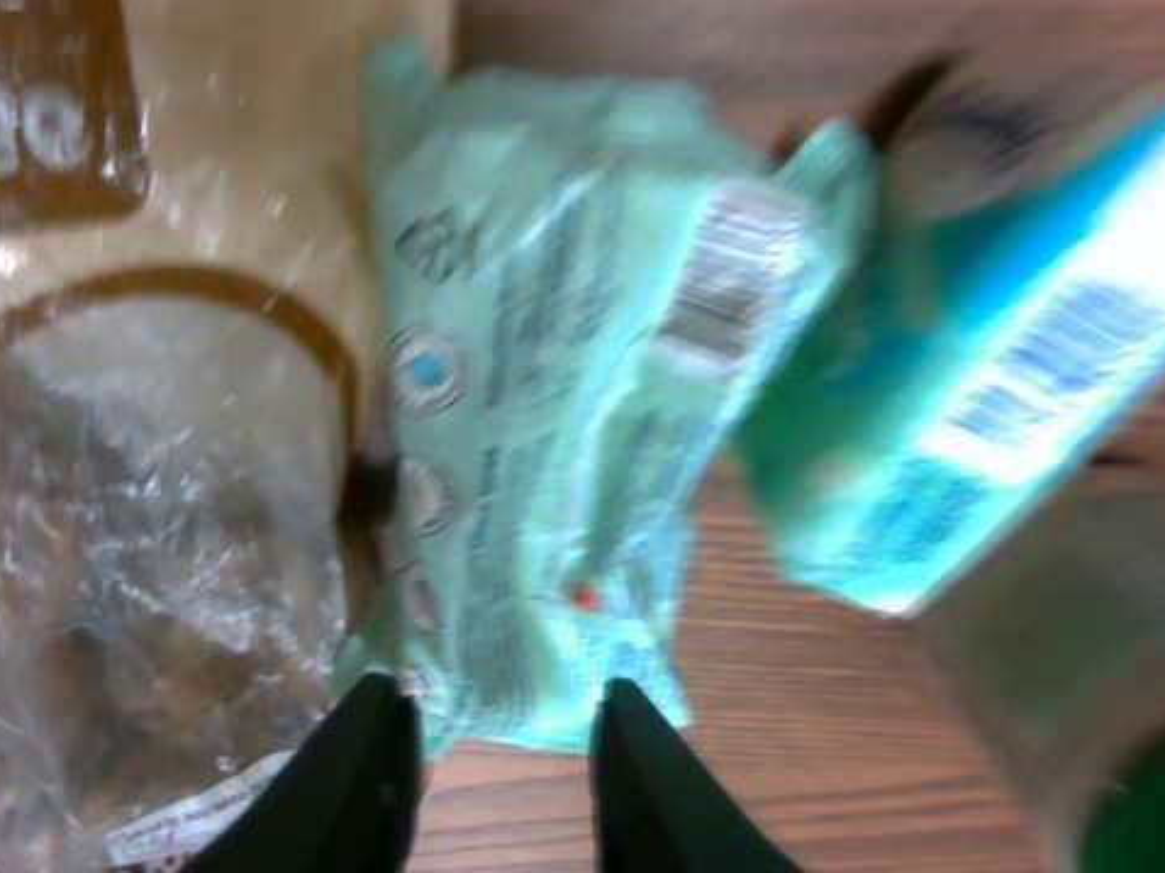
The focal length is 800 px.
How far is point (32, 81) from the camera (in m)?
0.104
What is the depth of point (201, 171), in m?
0.116
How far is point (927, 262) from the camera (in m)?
0.107
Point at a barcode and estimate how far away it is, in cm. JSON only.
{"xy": [744, 254], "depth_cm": 10.5}
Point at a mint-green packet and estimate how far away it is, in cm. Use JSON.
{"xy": [615, 262], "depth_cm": 10.5}
